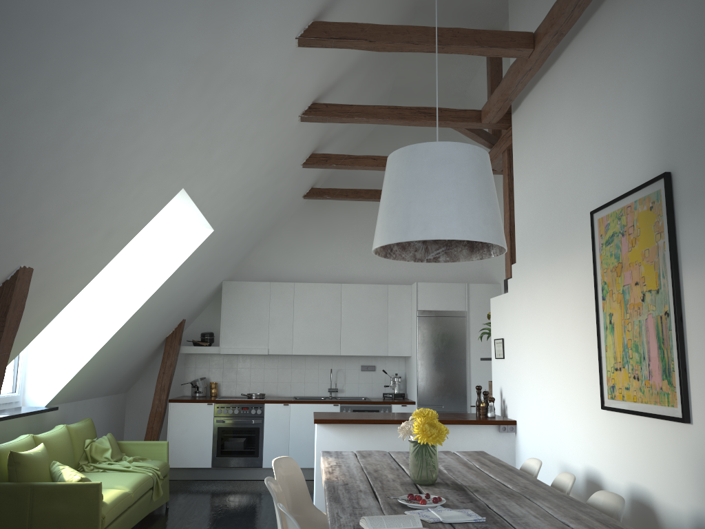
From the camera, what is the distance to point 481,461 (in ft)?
12.4

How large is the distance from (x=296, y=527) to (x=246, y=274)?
600 cm

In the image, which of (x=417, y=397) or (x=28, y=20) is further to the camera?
(x=417, y=397)

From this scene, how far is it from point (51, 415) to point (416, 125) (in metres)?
4.23

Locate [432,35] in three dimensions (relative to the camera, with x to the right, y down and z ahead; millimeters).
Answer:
(535, -1541, 4110)

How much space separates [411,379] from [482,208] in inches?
198

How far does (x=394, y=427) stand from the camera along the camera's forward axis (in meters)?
5.04

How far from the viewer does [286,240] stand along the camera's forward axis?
8.30 metres

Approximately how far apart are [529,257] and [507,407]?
1382mm

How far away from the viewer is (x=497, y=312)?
18.6ft

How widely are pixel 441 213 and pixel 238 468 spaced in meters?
5.28

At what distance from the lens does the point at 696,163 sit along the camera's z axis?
277cm

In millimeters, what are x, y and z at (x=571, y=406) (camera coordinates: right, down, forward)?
(1442, 938, 4027)

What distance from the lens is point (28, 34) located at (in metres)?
2.13

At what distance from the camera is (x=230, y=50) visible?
3429mm

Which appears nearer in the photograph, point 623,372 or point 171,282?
point 623,372

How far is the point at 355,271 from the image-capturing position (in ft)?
27.2

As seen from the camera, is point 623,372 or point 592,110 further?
point 592,110

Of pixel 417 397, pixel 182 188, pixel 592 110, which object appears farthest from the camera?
pixel 417 397

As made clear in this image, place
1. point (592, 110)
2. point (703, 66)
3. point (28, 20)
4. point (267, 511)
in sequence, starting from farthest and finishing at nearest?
point (267, 511)
point (592, 110)
point (703, 66)
point (28, 20)

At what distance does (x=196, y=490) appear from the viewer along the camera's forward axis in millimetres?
6512

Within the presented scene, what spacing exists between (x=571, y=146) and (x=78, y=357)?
4485mm

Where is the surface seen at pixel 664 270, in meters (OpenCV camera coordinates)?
(1.51, 0.03, 2.95)
